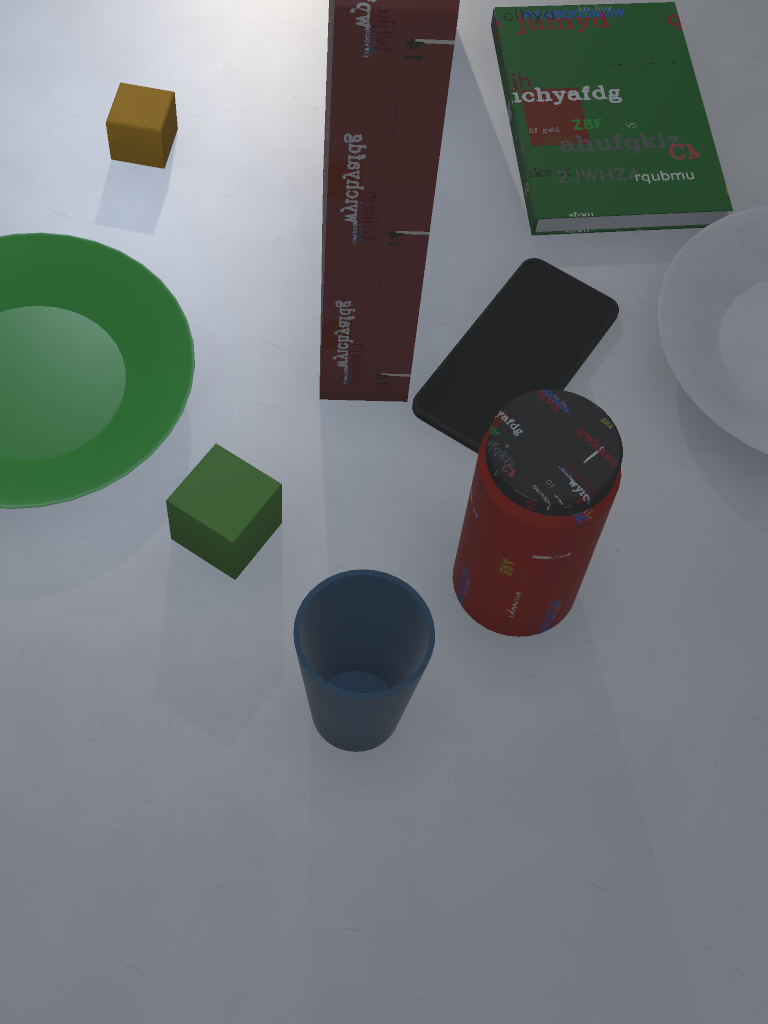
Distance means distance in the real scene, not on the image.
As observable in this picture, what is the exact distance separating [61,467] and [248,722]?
18.8cm

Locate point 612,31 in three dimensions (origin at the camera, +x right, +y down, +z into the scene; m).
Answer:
(0.160, -0.336, 1.043)

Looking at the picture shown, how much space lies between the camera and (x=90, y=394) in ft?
2.910

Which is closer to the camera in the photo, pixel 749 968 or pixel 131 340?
pixel 749 968

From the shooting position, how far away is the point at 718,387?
909 mm

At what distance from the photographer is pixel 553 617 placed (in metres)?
0.813

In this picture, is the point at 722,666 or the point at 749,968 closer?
the point at 749,968

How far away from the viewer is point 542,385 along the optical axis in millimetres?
904

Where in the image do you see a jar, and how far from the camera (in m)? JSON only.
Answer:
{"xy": [536, 510], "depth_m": 0.708}

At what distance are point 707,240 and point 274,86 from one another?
31.3 cm

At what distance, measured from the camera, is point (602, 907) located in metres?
0.760

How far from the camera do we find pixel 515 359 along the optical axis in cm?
91.2

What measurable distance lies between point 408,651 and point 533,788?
104mm

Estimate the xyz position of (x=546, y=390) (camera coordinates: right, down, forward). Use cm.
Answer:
(7.9, -5.9, 72.9)

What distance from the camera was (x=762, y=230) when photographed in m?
0.961

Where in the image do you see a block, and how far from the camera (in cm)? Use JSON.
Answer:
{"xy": [225, 511], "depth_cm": 80.7}

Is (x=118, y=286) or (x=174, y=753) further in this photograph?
(x=118, y=286)

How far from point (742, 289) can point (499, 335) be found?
165mm

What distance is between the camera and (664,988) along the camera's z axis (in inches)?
29.20
